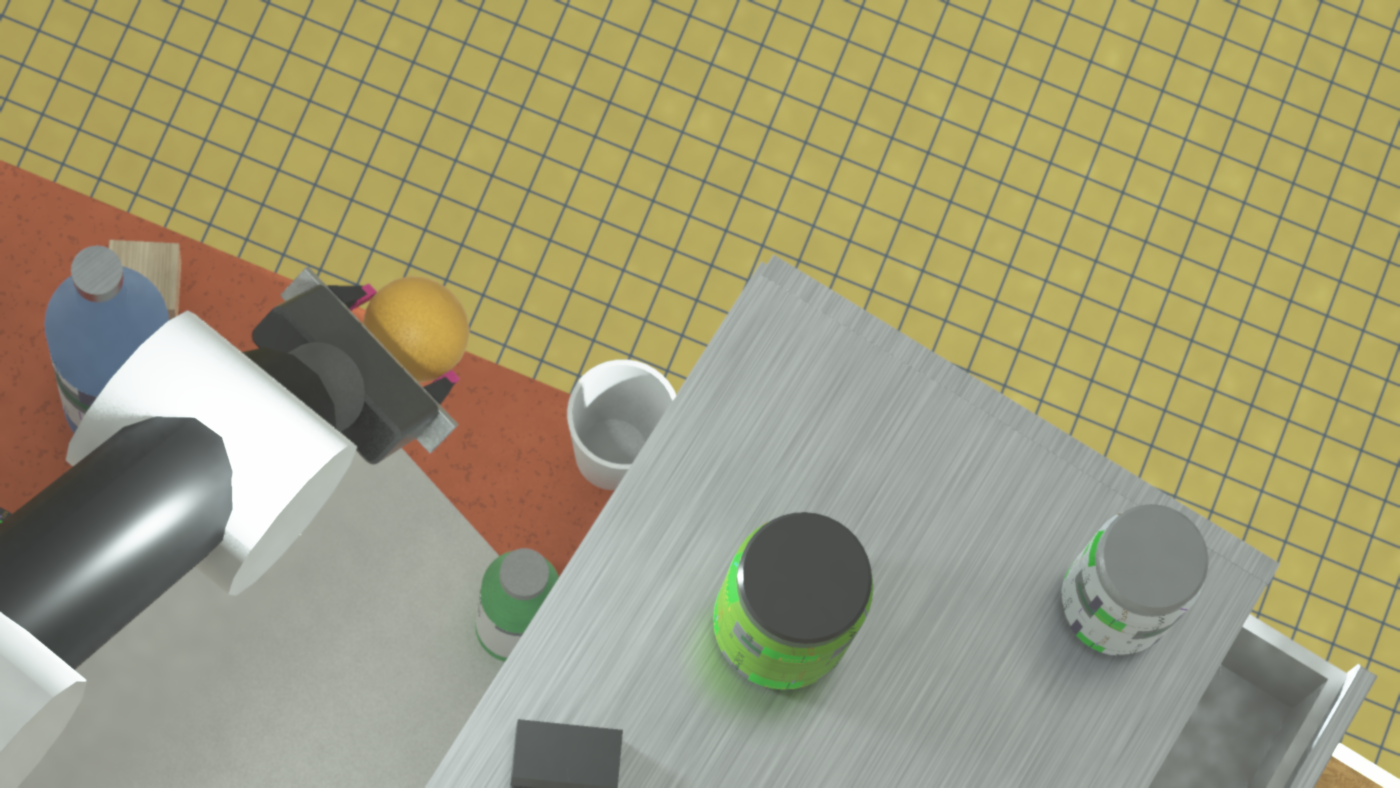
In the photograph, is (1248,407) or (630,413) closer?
(630,413)

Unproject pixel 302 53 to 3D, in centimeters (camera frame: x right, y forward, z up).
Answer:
(-35.9, 374.6, 30.8)

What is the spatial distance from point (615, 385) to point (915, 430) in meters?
0.496

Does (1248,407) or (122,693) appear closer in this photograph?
(122,693)

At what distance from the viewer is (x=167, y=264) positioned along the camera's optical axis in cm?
271.3

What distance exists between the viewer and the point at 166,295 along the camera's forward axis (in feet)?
8.882

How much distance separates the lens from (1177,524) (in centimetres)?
211.8

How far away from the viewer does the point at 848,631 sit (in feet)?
6.889

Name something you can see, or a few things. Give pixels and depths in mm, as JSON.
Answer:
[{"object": "cup", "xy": [615, 418], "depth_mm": 2753}]

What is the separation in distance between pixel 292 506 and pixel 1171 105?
1.837 m

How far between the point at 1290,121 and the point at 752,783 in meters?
1.776

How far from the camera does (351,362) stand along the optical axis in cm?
225.7

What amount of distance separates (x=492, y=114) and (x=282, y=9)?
21.3 centimetres

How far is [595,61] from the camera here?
376.8 centimetres

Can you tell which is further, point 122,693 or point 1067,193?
point 1067,193

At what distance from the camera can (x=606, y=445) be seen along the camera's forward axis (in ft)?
9.020

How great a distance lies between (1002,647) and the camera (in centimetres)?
220.5

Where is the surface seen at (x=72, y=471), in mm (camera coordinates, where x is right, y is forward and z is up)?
(-311, 2055, -38)
